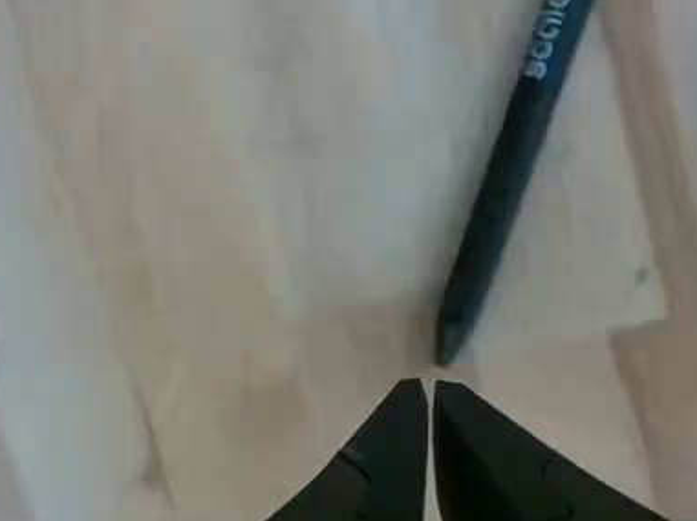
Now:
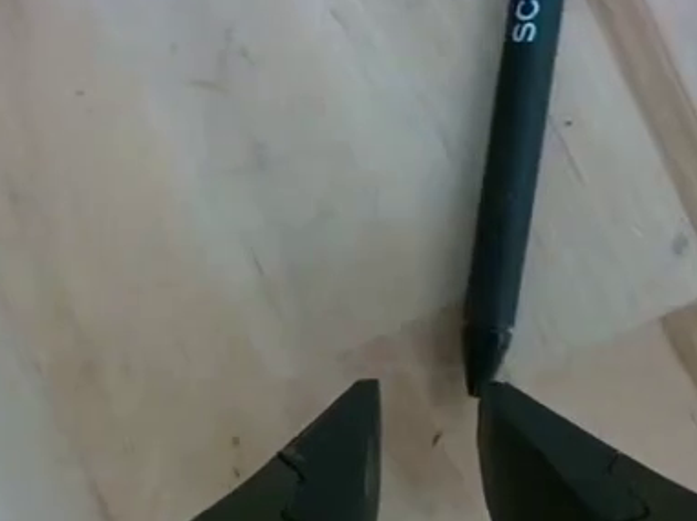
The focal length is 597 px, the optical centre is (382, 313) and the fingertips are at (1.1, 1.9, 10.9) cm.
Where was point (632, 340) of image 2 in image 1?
[580, 345]
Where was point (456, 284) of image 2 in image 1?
[443, 265]
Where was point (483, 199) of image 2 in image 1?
[478, 202]
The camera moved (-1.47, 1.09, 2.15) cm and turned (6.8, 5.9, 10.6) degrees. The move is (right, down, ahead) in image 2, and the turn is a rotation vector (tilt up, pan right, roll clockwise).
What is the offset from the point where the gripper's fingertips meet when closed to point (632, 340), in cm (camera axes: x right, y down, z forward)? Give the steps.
Match in image 1: (580, 345)
Lens distortion: small
Without the rotation = (580, 345) rotated by (-6.8, -5.9, -10.6) degrees = (525, 384)
Disparity in x = 525 − 632 = -107 px
Pixels from centre = 525 − 382 = 143 px
Depth = (focal length × move right − pixels from centre × move ahead) ÷ disparity = (597 × (-1.47) − 143 × 2.15) ÷ (-107) = (-877.59 − 307.45) ÷ (-107) = -1185.04 ÷ (-107) = 11.1 cm
Right of the camera = (x − centre x) × depth ÷ focal length = (632 − 382) × 11.1 ÷ 597 = 4.6 cm
Down from the camera = (y − centre y) × depth ÷ focal length = (340 − 313) × 11.1 ÷ 597 = 0.5 cm
From the fingertips = (right, down, depth) − fingertips = (4.6, 0.5, 11.1) − (1.1, 1.9, 10.9) = (3.5, -1.4, 0.2) cm
Would closing now pinch that exact spot? maybe
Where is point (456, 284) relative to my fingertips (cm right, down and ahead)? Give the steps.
Match in image 1: (443, 265)
Lens distortion: small
Without the rotation = (443, 265) rotated by (-6.8, -5.9, -10.6) degrees = (378, 331)
Disparity in x = 378 − 456 = -78 px
Pixels from centre = 378 − 382 = -4 px
Depth = (focal length × move right − pixels from centre × move ahead) ÷ disparity = (597 × (-1.47) − (-4) × 2.15) ÷ (-78) = (-877.59 − (-8.6)) ÷ (-78) = -868.99 ÷ (-78) = 11.1 cm
Right of the camera = (x − centre x) × depth ÷ focal length = (456 − 382) × 11.1 ÷ 597 = 1.4 cm
Down from the camera = (y − centre y) × depth ÷ focal length = (284 − 313) × 11.1 ÷ 597 = -0.5 cm
From the fingertips = (right, down, depth) − fingertips = (1.4, -0.5, 11.1) − (1.1, 1.9, 10.9) = (0.3, -2.4, 0.2) cm
Would closing now pinch that exact spot? no
